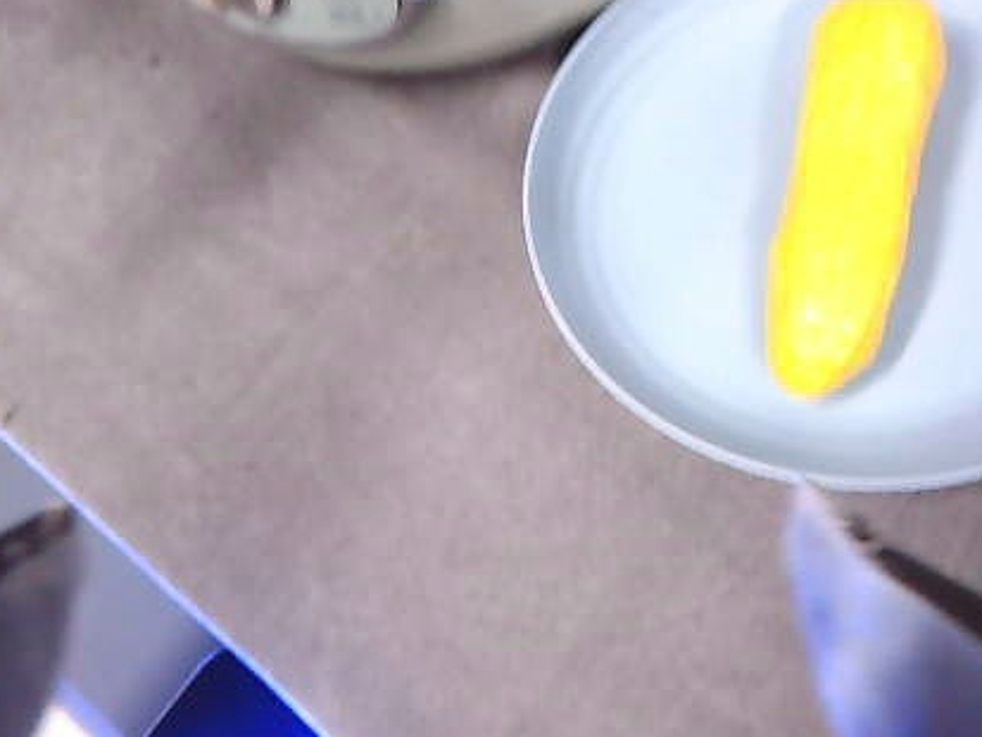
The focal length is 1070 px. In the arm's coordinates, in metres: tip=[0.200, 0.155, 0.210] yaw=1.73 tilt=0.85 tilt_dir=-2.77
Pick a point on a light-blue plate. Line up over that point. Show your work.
Light-blue plate: at (664, 212)
Going straight down, the gripper lands at: (596, 712)
Gap right in the image: about 0.032 m
Gap up in the image: about 0.157 m
Image right, in the arm's axes = (cos(yaw), sin(yaw)) = (cos(1.73), sin(1.73)) = (-0.159, 0.987)
Image up, in the arm's axes = (-sin(yaw), cos(yaw)) = (-0.987, -0.159)
Move = gap right * image right + gap up * image up = 0.032 * (-0.159, 0.987) + 0.157 * (-0.987, -0.159) = (-0.160, 0.007) m
Goal = tip + move = (0.200, 0.155) + (-0.160, 0.007) = (0.040, 0.162) m
Distance to move = sqrt((-0.160)^2 + 0.007^2) = 0.160 m
Lined up before moving (within 0.02 m)? 0.160 >= 0.02, so no
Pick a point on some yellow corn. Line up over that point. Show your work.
Yellow corn: at (852, 186)
Going straight down, the gripper lands at: (596, 712)
Gap right in the image: about 0.086 m
Gap up in the image: about 0.140 m
Image right, in the arm's axes = (cos(yaw), sin(yaw)) = (cos(1.73), sin(1.73)) = (-0.159, 0.987)
Image up, in the arm's axes = (-sin(yaw), cos(yaw)) = (-0.987, -0.159)
Move = gap right * image right + gap up * image up = 0.086 * (-0.159, 0.987) + 0.140 * (-0.987, -0.159) = (-0.152, 0.063) m
Goal = tip + move = (0.200, 0.155) + (-0.152, 0.063) = (0.048, 0.218) m
Distance to move = sqrt((-0.152)^2 + 0.063^2) = 0.165 m
Lined up before moving (within 0.02 m)? 0.165 >= 0.02, so no
